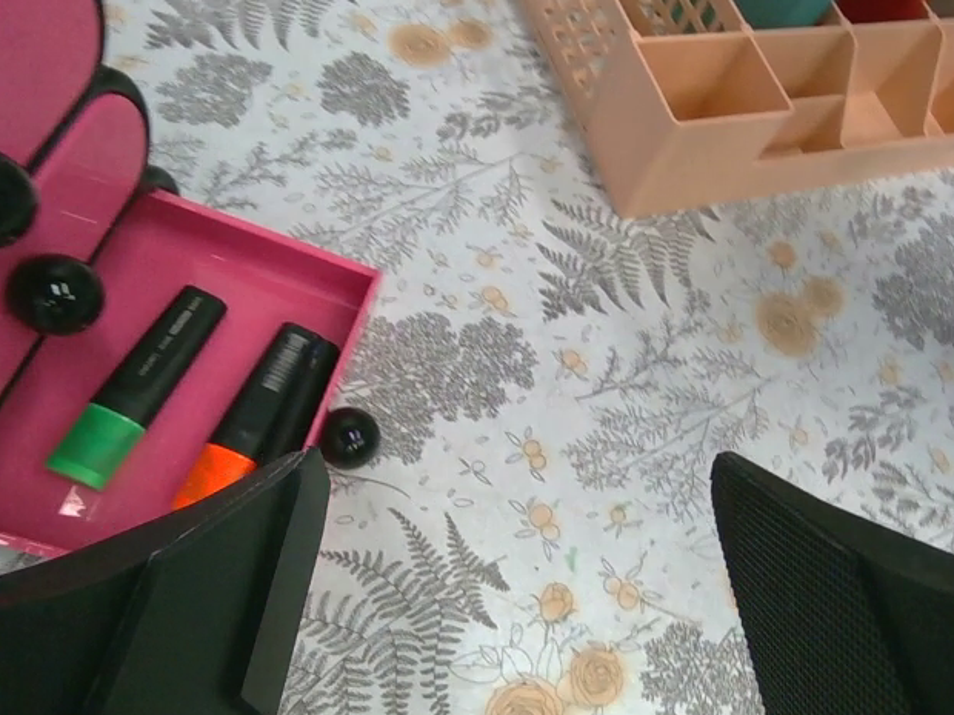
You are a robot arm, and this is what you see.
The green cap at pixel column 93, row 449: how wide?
I'd put it at 25 millimeters.
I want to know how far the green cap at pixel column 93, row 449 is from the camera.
Somewhere near 287 millimeters.
